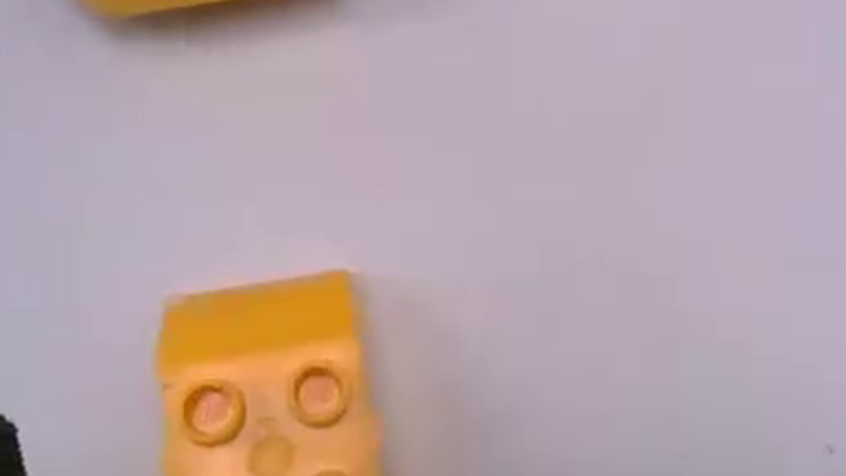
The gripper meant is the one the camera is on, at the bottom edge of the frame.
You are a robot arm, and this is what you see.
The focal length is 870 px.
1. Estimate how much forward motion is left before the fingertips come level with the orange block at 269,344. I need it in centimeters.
4 cm or so.
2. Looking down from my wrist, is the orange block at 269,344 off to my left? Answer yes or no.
Yes.
